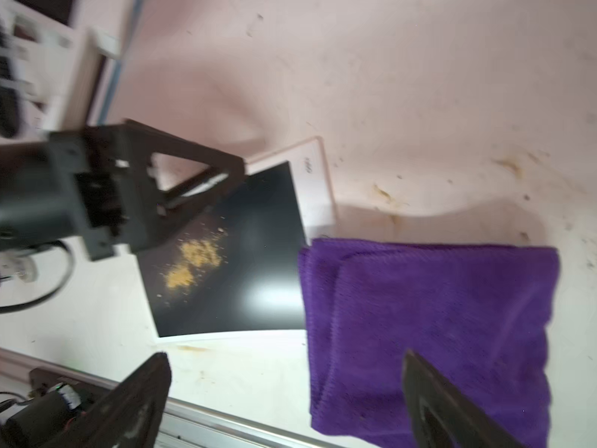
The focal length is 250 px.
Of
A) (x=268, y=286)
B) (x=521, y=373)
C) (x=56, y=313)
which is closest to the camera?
(x=521, y=373)

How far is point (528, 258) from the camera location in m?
0.144

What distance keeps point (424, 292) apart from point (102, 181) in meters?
0.205

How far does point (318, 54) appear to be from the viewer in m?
0.200

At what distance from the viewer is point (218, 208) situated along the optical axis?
0.245 metres

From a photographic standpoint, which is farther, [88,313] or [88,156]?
[88,313]

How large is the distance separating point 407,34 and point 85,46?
8.03 inches

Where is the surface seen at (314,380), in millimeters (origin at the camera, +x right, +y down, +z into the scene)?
(12, 113, 195)

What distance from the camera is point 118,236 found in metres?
0.146

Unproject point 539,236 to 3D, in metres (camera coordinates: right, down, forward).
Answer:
(0.161, 0.008, 0.172)

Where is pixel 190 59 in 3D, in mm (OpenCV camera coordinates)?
(-103, -145, 235)

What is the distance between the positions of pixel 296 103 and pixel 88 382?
17.73 inches

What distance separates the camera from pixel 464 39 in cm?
17.0

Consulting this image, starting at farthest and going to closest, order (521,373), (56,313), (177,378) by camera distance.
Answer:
(56,313) > (177,378) > (521,373)

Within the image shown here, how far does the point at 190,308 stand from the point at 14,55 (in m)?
0.226

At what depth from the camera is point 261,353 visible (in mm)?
253

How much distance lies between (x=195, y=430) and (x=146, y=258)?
0.652ft

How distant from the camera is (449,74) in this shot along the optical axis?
17.5 cm

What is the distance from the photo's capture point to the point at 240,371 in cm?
26.4

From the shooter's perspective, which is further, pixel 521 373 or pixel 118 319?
pixel 118 319

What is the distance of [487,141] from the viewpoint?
174 millimetres

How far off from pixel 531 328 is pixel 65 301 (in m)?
0.512

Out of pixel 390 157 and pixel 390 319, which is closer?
pixel 390 319
